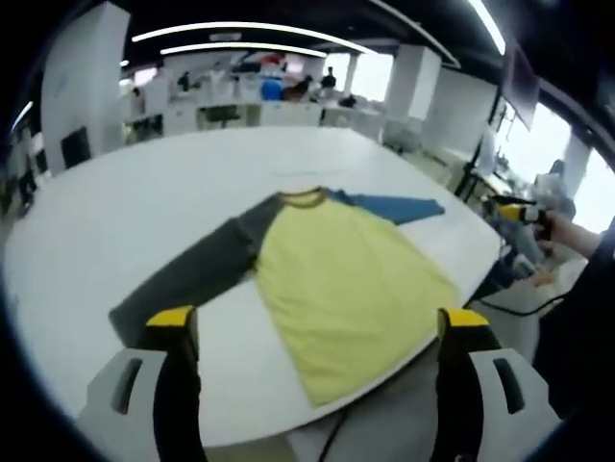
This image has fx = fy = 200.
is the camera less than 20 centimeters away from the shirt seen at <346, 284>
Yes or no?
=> No
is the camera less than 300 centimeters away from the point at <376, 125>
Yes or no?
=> Yes
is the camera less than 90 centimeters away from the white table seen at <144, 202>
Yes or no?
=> Yes
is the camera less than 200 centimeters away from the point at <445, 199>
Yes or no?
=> Yes
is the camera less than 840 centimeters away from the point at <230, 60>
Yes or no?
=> Yes
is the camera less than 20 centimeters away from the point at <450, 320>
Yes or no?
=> Yes
